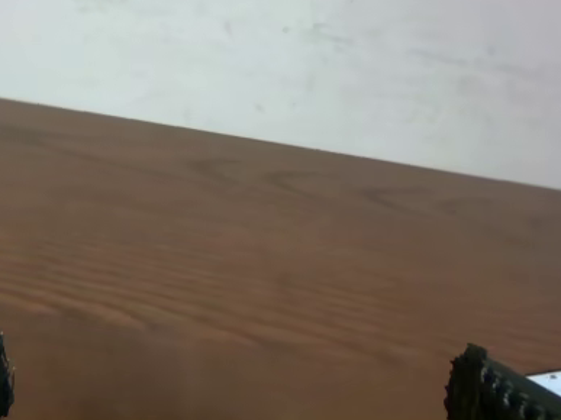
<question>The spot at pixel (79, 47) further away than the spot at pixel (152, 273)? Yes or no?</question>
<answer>yes</answer>
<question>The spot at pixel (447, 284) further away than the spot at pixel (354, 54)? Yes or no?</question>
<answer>no</answer>
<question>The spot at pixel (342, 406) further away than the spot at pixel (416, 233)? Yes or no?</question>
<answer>no</answer>
